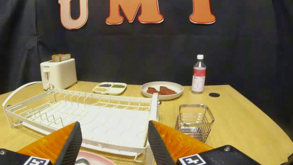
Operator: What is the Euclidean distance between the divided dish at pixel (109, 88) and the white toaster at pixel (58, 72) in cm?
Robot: 25.3 cm
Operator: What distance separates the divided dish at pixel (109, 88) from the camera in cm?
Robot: 71.1 cm
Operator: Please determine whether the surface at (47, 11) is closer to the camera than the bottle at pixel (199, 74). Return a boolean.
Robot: False
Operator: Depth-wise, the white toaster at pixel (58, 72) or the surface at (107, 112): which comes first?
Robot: The surface at (107, 112)
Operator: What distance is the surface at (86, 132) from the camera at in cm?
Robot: 36.8 cm
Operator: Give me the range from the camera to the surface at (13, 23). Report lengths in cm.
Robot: 68.5 cm
